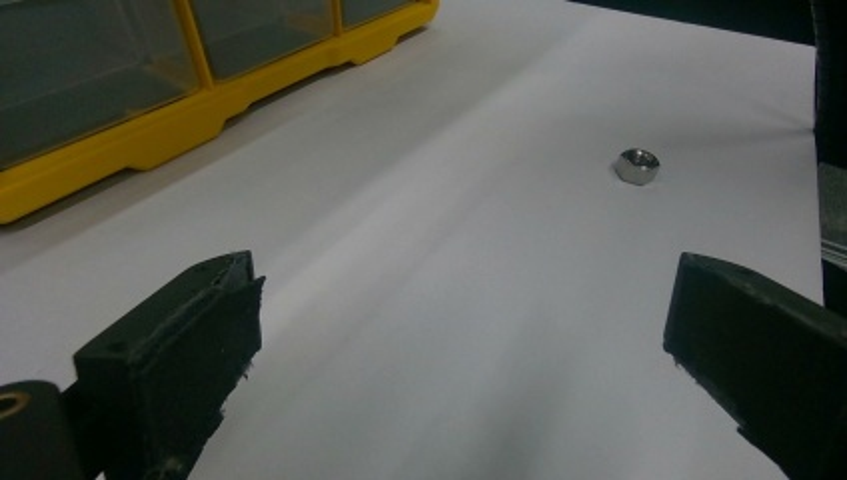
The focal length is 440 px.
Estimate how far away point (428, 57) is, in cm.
38.0
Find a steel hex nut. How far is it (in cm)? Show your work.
Position in the image: (636, 165)
Opposite edges: (620, 158), (654, 175)
Apparent size = sqrt((654 - 620)^2 + (175 - 158)^2) = 38 px
Actual size ≈ 2.2 cm
Distance from the camera = focal length * actual size / apparent size = 440 * 2.2 / 38 = 25.5 cm
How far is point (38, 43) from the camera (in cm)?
20.5
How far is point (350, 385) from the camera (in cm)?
16.6
